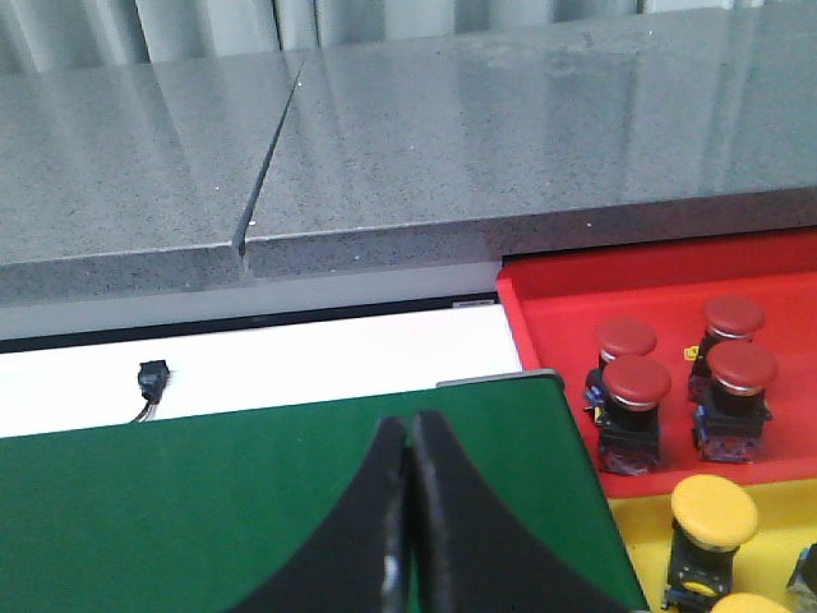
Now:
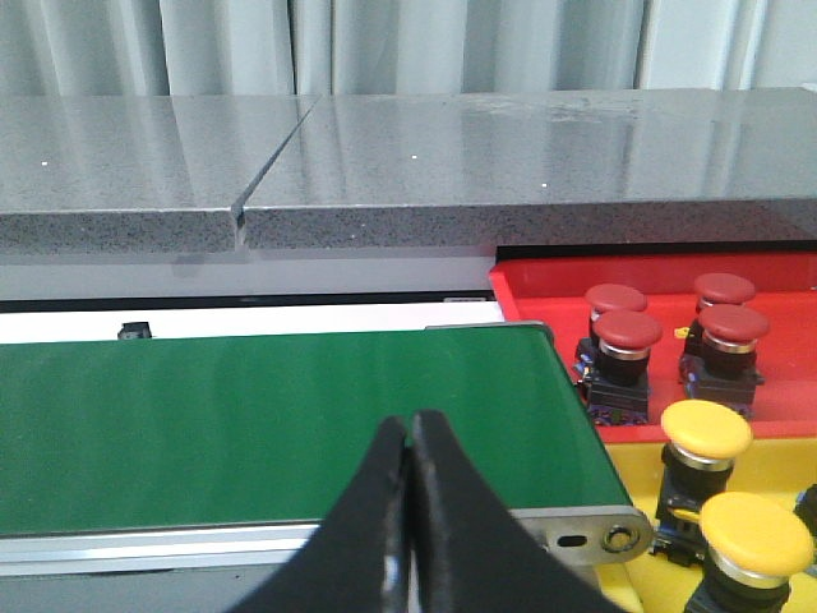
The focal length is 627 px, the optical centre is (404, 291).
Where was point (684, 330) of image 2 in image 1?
[694, 349]
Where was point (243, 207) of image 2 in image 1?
[244, 238]
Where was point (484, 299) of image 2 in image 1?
[492, 301]
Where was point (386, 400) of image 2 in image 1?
hidden
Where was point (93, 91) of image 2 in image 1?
[71, 62]
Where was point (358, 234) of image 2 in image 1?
[361, 255]
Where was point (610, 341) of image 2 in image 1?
[620, 393]
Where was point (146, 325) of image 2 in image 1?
[163, 363]
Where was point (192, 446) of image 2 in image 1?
[228, 557]
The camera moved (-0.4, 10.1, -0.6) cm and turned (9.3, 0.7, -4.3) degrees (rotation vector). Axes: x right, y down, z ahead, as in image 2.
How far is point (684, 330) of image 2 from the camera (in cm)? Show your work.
In image 1: (694, 349)
Lens distortion: small
Without the rotation = (694, 349) rotated by (-9.3, -0.7, 4.3) degrees = (685, 476)
Shift in y = 476 - 330 = 146 px
Pixels from centre = 476 - 291 = 185 px
Depth = (focal length * move down - pixels from centre * move ahead) / shift = (627 * 10.1 - 185 * (-0.6)) / 146 = (6332.7 - (-111)) / 146 = 6443.7 / 146 = 44.1 cm
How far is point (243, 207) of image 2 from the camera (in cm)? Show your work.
In image 1: (244, 238)
Lens distortion: small
Without the rotation = (244, 238) rotated by (-9.3, -0.7, 4.3) degrees = (237, 328)
Shift in y = 328 - 207 = 121 px
Pixels from centre = 328 - 291 = 37 px
Depth = (focal length * move down - pixels from centre * move ahead) / shift = (627 * 10.1 - 37 * (-0.6)) / 121 = (6332.7 - (-22.2)) / 121 = 6354.9 / 121 = 52.5 cm
